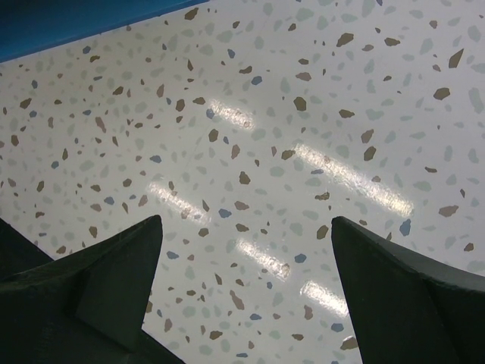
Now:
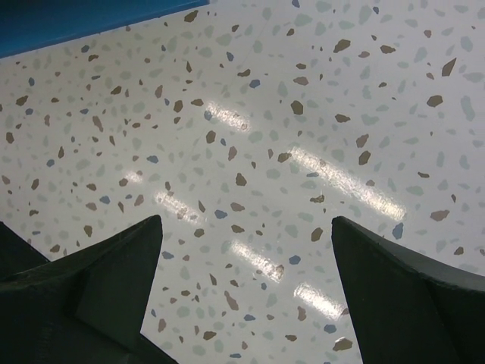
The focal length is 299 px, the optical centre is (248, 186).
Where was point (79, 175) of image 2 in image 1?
[83, 176]
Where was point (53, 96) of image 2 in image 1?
[56, 98]
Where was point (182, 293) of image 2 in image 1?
[187, 292]
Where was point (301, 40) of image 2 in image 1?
[304, 35]
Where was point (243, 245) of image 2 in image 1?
[248, 244]
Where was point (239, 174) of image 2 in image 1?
[242, 172]
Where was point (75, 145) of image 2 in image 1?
[78, 146]
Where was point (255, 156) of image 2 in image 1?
[259, 154]
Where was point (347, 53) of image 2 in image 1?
[350, 47]
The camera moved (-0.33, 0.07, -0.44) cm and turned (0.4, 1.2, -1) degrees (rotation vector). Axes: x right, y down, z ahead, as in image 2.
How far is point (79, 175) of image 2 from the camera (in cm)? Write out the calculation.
In image 1: (83, 176)
Lens distortion: small
With the camera's turn undone = (83, 176) rotated by (-0.4, -1.2, 1) degrees = (75, 175)
Disparity in x = 75 - 79 = -4 px, too small to triangulate
Estimated depth: about 47.8 cm
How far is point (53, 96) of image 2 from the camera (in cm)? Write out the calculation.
In image 1: (56, 98)
Lens distortion: small
With the camera's turn undone = (56, 98) rotated by (-0.4, -1.2, 1) degrees = (49, 96)
Disparity in x = 49 - 53 = -4 px, too small to triangulate
Estimated depth: about 49.4 cm
